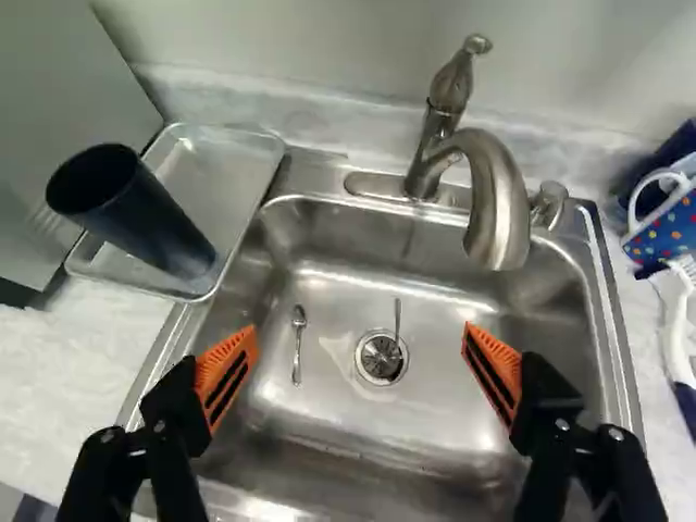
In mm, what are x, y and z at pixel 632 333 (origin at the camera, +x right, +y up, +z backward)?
(391, -86, -361)

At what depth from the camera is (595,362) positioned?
0.35m

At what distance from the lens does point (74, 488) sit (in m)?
0.08

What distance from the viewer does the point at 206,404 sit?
0.404 ft

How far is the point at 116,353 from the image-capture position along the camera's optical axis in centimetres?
33.7

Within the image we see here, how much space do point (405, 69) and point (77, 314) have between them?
590 millimetres

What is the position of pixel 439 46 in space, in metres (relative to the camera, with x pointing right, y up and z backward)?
(0.113, 0.311, -0.351)

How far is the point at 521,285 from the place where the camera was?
0.49 m

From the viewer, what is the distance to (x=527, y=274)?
46.9cm

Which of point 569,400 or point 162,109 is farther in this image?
point 162,109

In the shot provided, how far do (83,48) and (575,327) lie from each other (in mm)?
795

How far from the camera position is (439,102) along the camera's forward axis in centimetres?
30.1

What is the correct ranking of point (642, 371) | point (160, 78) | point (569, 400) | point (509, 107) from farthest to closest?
point (160, 78) → point (509, 107) → point (642, 371) → point (569, 400)

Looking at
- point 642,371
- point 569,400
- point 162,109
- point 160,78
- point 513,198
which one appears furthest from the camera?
point 162,109

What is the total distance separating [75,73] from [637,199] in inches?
31.99

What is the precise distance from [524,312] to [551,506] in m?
0.51

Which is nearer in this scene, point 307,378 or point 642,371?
point 642,371

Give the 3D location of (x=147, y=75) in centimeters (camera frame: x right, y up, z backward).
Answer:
(-36.7, 34.5, -44.2)

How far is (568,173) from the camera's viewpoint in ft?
1.47

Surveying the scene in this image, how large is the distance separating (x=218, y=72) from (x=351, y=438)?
0.69m

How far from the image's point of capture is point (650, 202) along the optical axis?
0.38 metres

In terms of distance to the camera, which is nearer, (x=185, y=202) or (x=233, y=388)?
(x=233, y=388)

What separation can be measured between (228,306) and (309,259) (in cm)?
21.9
